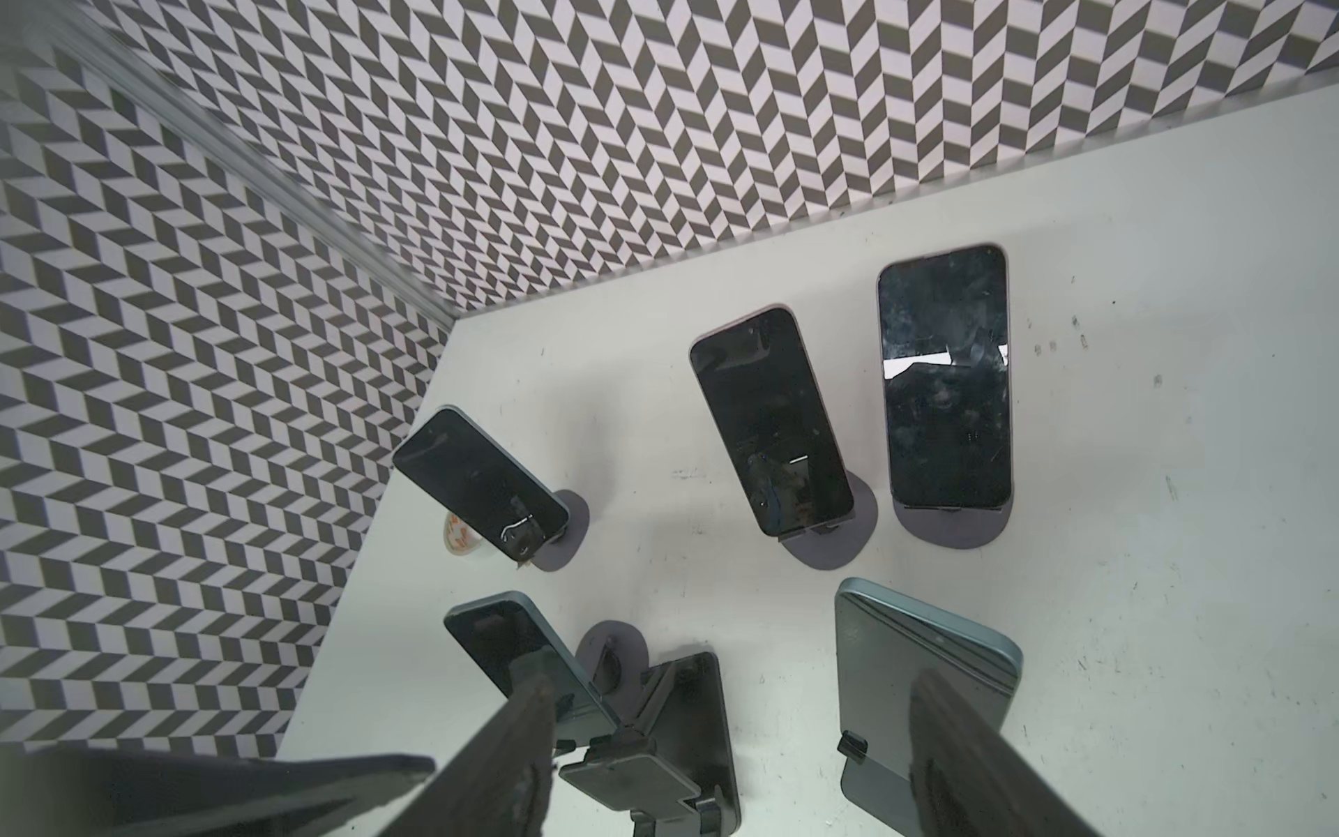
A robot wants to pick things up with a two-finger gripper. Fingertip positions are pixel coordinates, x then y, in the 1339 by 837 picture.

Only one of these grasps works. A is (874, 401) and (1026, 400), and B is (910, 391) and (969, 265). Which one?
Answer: A

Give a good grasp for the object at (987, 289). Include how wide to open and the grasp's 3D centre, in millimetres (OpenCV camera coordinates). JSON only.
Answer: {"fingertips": [[868, 340], [1026, 346]], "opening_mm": 86, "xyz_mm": [136, -55, 282]}

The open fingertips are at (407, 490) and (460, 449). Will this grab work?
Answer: No

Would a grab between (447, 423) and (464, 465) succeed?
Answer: Yes

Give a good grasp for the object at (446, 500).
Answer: [[413, 488], [487, 421]]

